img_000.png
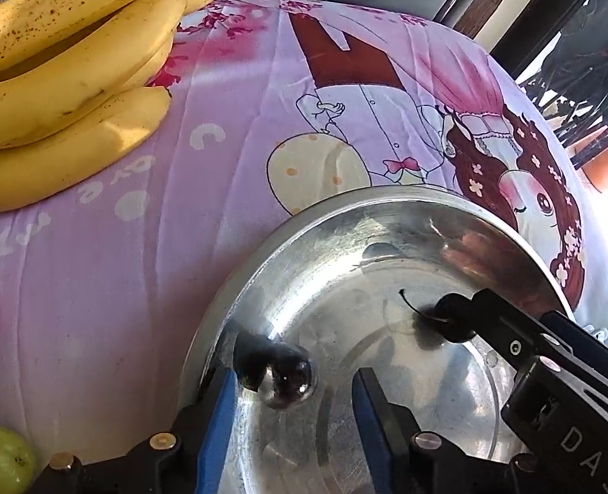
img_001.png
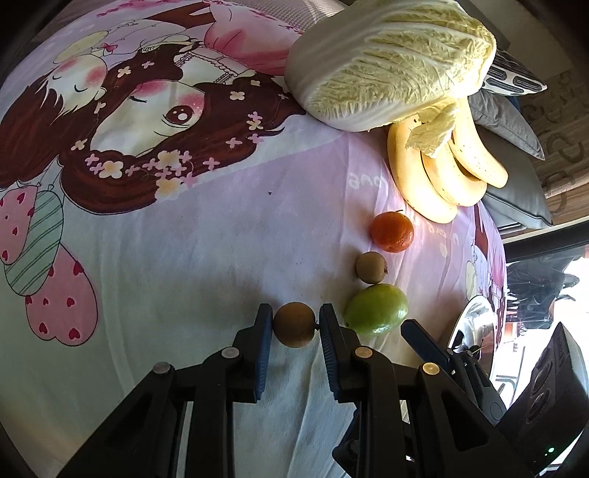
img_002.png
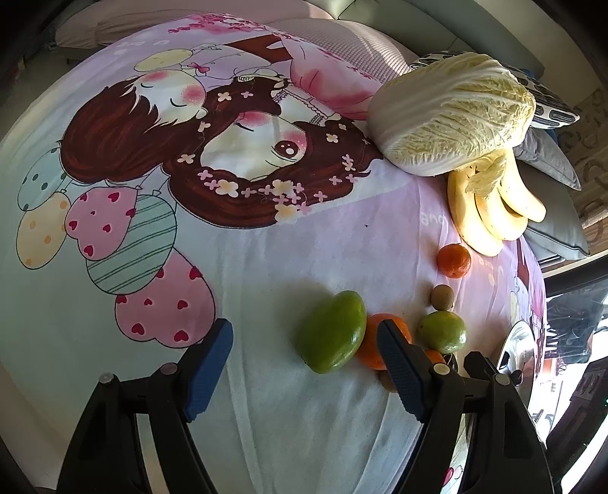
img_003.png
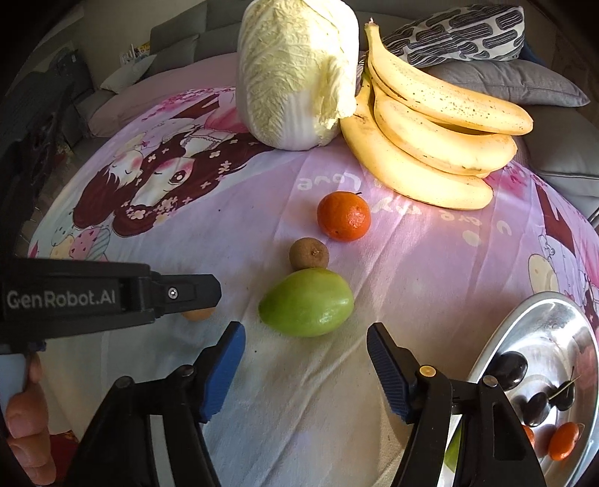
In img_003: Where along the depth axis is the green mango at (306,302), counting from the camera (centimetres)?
11.7
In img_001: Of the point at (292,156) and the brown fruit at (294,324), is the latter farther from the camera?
no
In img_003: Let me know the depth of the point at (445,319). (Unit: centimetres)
13.0
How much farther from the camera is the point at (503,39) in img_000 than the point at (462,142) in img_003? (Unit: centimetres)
48.4
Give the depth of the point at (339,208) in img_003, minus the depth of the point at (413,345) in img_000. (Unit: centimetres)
-2.4
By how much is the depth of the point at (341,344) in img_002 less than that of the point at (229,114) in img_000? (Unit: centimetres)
7.3
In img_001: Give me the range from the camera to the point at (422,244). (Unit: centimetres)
21.6
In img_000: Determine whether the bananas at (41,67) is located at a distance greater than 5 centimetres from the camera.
yes
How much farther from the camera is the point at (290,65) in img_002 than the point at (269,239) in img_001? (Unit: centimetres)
7.6
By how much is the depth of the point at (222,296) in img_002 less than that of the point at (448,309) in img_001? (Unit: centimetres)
8.5
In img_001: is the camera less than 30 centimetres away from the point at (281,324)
yes
